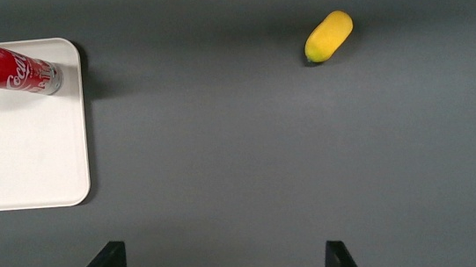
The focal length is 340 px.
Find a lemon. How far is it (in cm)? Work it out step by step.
Pixel: (328, 36)
Opposite edges: (307, 60), (348, 14)
Span in pixels = sqrt((348 - 307)^2 + (60 - 14)^2) = 62 px
Real span: about 8.7 cm
Depth = focal length * real span / span in pixels = 340 * 8.7 / 62 = 47.7 cm
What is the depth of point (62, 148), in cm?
54.3
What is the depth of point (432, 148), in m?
0.533
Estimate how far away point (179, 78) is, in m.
0.538
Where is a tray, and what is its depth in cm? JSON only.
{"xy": [19, 157], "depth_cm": 54.5}
